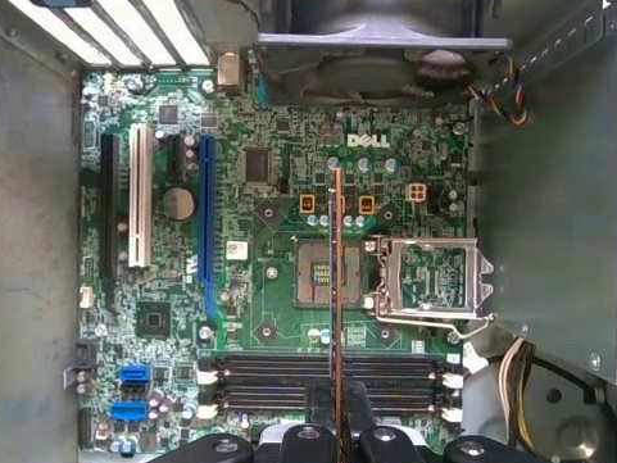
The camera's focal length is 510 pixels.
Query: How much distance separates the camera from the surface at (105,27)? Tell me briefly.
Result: Approximately 253 mm.
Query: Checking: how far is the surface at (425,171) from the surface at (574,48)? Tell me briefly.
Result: Roughly 122 mm in a straight line.
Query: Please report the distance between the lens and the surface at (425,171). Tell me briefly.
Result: About 320 mm from the camera.
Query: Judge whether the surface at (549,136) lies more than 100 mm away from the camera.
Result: yes
